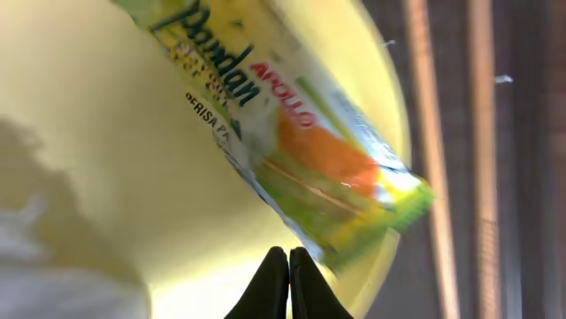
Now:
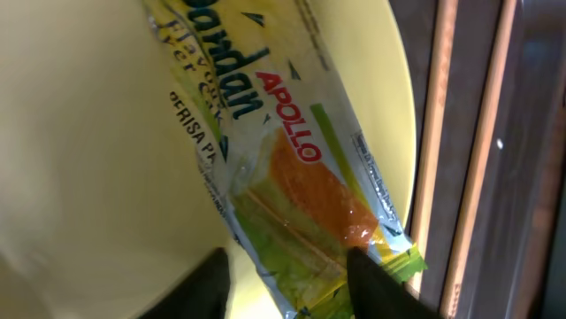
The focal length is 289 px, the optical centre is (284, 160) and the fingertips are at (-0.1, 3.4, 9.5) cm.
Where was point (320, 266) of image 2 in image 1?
[337, 211]
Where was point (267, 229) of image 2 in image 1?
[286, 188]
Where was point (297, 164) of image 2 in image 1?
[298, 131]
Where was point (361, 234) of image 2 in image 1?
[361, 177]
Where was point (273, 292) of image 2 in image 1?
[300, 236]
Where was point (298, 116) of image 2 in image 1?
[289, 91]
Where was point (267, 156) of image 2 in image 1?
[274, 130]
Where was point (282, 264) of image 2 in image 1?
[305, 215]
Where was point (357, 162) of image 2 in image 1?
[347, 117]
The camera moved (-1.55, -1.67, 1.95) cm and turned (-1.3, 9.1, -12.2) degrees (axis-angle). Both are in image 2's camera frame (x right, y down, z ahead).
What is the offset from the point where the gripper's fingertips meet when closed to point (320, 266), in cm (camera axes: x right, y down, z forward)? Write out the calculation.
In image 1: (337, 211)
Lens distortion: small
With the camera's turn undone = (337, 211) rotated by (1.3, -9.1, 12.2) degrees = (280, 209)
Shift in y = 209 - 266 = -57 px
Pixels from centre = 209 - 160 = 49 px
Depth = (focal length · move down - pixels from centre · move ahead) / shift = (289 · (-1.67) - 49 · 1.95) / (-57) = (-482.63 - 95.55) / (-57) = -578.18 / (-57) = 10.1 cm
Right of the camera = (x - centre x) · depth / focal length = (320 - 284) · 10.1 / 289 = 1.3 cm
Down from the camera = (y - centre y) · depth / focal length = (266 - 160) · 10.1 / 289 = 3.7 cm
From the fingertips = (right, down, depth) - fingertips = (1.3, 3.7, 10.1) - (-0.1, 3.4, 9.5) = (1.4, 0.3, 0.6) cm
Between the fingers? yes
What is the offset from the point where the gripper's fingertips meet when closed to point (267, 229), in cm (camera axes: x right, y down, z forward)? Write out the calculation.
In image 1: (286, 188)
Lens distortion: small
With the camera's turn undone = (286, 188) rotated by (1.3, -9.1, 12.2) degrees = (235, 177)
Shift in y = 177 - 229 = -52 px
Pixels from centre = 177 - 160 = 17 px
Depth = (focal length · move down - pixels from centre · move ahead) / shift = (289 · (-1.67) - 17 · 1.95) / (-52) = (-482.63 - 33.15) / (-52) = -515.78 / (-52) = 9.9 cm
Right of the camera = (x - centre x) · depth / focal length = (267 - 284) · 9.9 / 289 = -0.6 cm
Down from the camera = (y - centre y) · depth / focal length = (229 - 160) · 9.9 / 289 = 2.4 cm
From the fingertips = (right, down, depth) - fingertips = (-0.6, 2.4, 9.9) - (-0.1, 3.4, 9.5) = (-0.5, -1.0, 0.4) cm
Between the fingers? maybe
